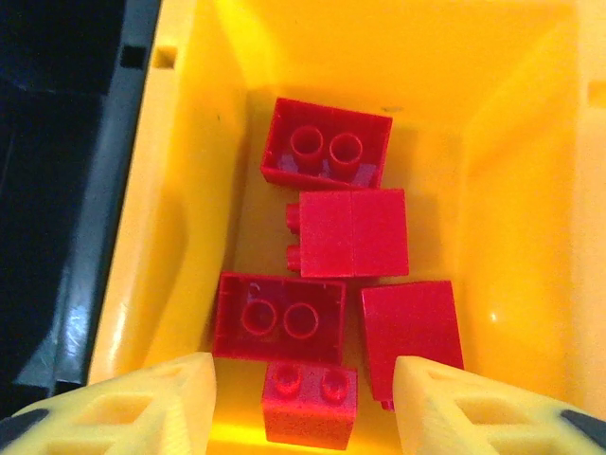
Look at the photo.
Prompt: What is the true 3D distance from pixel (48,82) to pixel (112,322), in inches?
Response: Roughly 5.9 in.

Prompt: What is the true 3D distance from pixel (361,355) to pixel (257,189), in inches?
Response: Roughly 3.3 in.

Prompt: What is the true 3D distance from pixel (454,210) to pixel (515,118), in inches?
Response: Roughly 2.0 in.

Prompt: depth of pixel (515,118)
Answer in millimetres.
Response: Roughly 121 mm.

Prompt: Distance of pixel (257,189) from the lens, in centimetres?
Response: Roughly 16.6 cm.

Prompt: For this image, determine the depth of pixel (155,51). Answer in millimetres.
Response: Roughly 100 mm.

